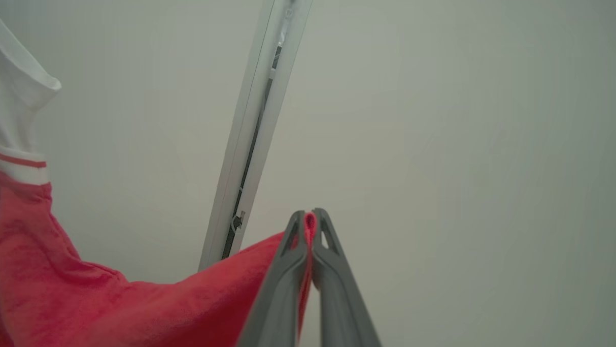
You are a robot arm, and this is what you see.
Need depth of the spot at pixel [53, 18] from the camera.
approximately 0.543 meters
Need depth of the spot at pixel [169, 274] from the camera.
approximately 0.488 meters
Need depth of the spot at pixel [447, 150] from the camera.
approximately 0.331 meters
Need depth of the spot at pixel [213, 101] from the camera.
approximately 0.430 meters
Need depth of the spot at pixel [552, 304] from the camera.
approximately 0.296 meters
Need depth of the spot at pixel [470, 289] from the camera.
approximately 0.327 meters
